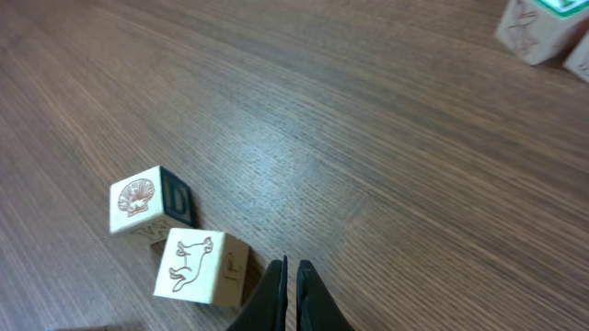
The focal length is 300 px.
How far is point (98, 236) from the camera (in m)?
0.18
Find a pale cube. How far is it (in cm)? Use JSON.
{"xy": [543, 24], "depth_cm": 14.9}
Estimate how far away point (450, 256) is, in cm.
13.4
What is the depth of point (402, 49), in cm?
19.2
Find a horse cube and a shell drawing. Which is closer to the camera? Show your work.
Horse cube: pixel (201, 275), depth ~ 12.7 cm
Shell drawing: pixel (138, 192), depth ~ 15.4 cm
Comparison: 12.7 < 15.4
Closer: horse cube
